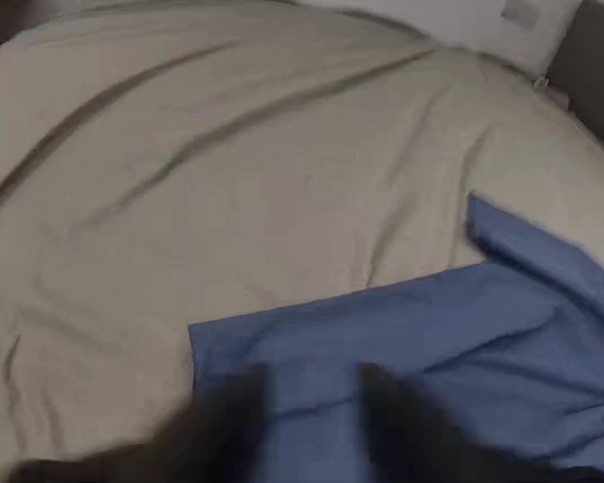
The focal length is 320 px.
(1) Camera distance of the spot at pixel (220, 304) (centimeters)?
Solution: Approx. 22.5 centimeters.
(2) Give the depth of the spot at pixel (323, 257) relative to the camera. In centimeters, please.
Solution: Approx. 26.8 centimeters.
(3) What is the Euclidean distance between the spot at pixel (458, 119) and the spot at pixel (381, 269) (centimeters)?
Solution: Approx. 42.1 centimeters.
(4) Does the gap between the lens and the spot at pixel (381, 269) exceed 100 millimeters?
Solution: Yes.
